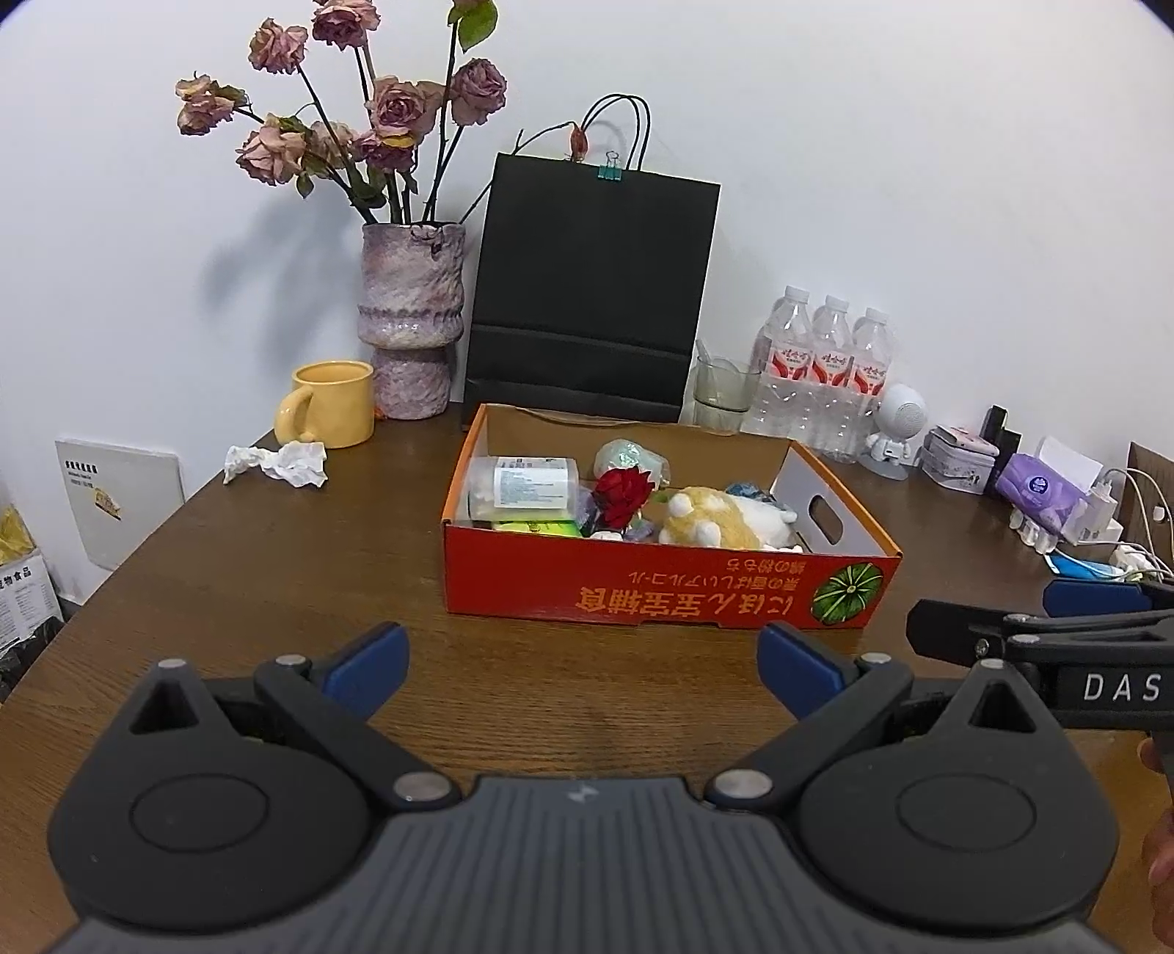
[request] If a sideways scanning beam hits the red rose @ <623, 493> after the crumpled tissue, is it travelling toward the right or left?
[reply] Right
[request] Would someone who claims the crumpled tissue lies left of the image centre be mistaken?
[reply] No
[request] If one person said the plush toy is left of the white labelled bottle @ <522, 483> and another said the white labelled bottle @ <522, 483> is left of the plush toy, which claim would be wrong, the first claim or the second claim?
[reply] The first claim
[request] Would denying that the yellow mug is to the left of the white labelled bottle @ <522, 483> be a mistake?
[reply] Yes
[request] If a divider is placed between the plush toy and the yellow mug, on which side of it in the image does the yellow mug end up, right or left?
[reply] Left
